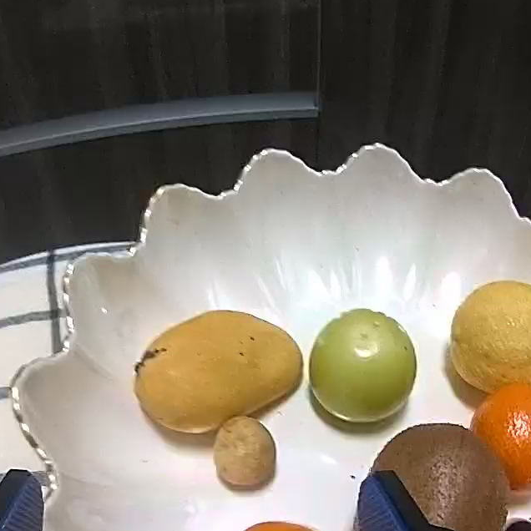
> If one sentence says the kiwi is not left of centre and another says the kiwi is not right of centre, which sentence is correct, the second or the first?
the first
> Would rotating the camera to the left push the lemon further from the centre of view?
yes
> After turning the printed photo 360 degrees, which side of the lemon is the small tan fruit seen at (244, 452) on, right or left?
left
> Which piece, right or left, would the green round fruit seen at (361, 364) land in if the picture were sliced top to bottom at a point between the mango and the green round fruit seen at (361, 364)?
right
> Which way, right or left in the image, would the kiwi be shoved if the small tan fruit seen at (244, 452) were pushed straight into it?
right
